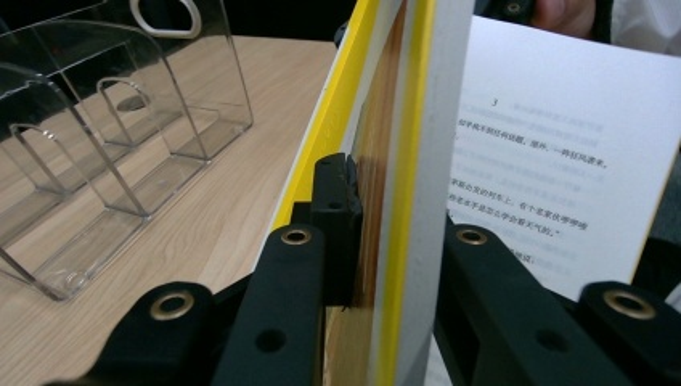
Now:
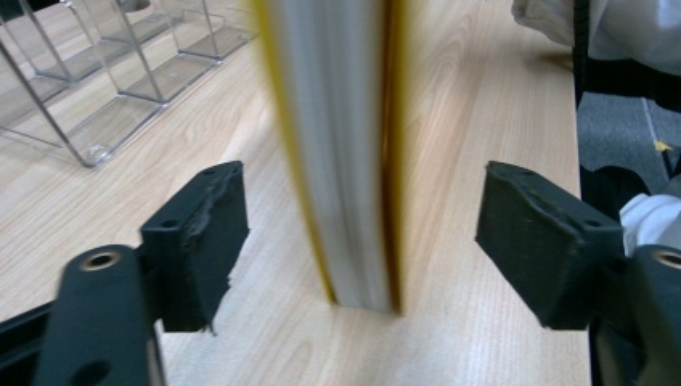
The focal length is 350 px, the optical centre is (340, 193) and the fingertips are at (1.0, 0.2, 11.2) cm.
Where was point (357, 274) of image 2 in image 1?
out of view
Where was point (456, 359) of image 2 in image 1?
out of view
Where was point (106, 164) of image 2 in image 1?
[81, 294]
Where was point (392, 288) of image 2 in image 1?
out of view
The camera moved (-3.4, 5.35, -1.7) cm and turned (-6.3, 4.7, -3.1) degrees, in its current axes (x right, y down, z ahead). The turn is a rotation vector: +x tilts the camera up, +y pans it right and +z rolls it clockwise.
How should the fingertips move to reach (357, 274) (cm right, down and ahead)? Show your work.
Same point in image 1: out of view, so can't triangulate
Depth by eye: about 16.1 cm
Right of the camera = (x - centre x) * depth / focal length = (357 - 340) * 16.1 / 350 = 0.8 cm
Down from the camera = (y - centre y) * depth / focal length = (274 - 193) * 16.1 / 350 = 3.7 cm
From the fingertips = (right, down, depth) - fingertips = (0.8, 3.7, 16.1) - (1.0, 0.2, 11.2) = (-0.2, 3.5, 4.9) cm
Is that point where the fingertips would close? no
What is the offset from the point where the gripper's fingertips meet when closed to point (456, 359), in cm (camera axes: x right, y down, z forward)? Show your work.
Same point in image 1: out of view, so can't triangulate
Depth by eye: about 16.6 cm
Right of the camera = (x - centre x) * depth / focal length = (456 - 340) * 16.6 / 350 = 5.5 cm
Down from the camera = (y - centre y) * depth / focal length = (359 - 193) * 16.6 / 350 = 7.9 cm
From the fingertips = (right, down, depth) - fingertips = (5.5, 7.9, 16.6) - (1.0, 0.2, 11.2) = (4.5, 7.7, 5.4) cm
Is that point where the fingertips would close? no
